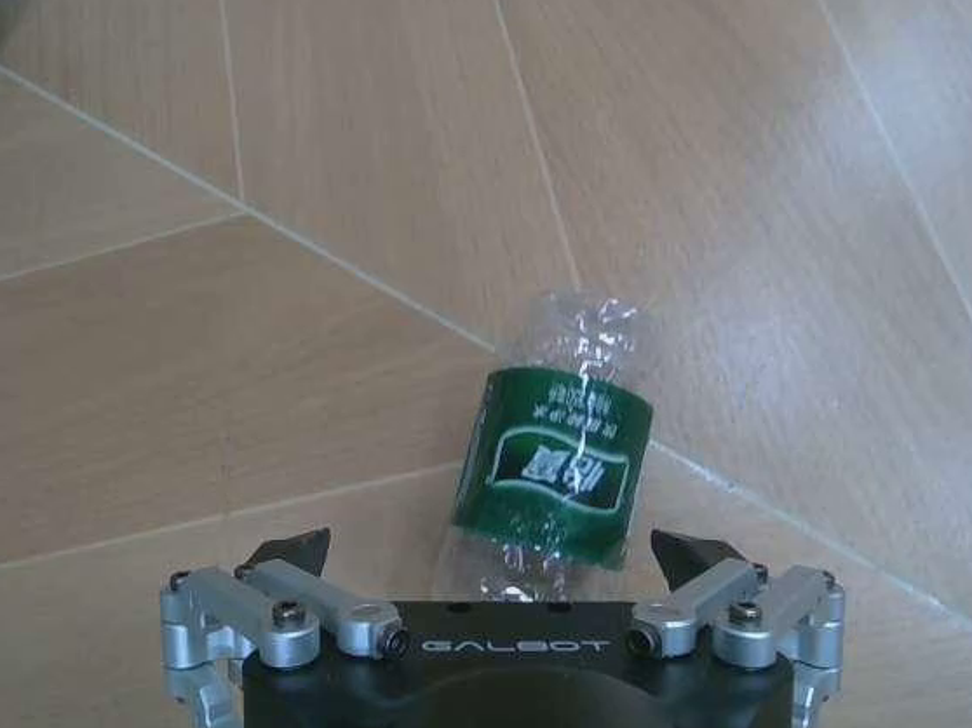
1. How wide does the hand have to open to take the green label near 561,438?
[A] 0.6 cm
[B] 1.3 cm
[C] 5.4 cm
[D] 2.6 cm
C
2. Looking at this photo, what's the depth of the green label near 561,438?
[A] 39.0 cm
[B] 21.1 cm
B
